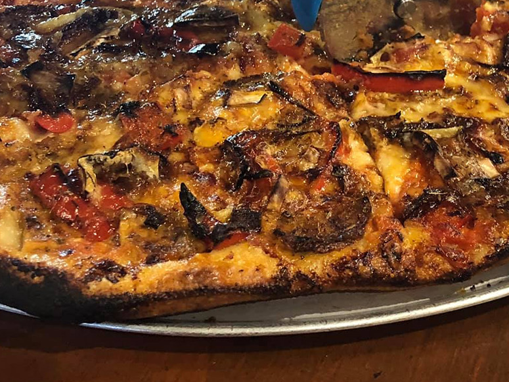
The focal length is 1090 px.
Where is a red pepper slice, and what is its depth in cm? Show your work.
Position in the image: (391, 79)
Endpoints: (332, 73), (443, 83)
Apparent size = sqrt((443 - 332)**2 + (83 - 73)**2) = 111 px
Real size ~ 5.1 cm
Distance = focal length * real size / apparent size = 1090 * 5.1 / 111 = 50.1 cm
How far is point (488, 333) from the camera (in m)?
0.43
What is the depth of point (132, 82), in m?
0.50
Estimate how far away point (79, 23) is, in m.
0.53
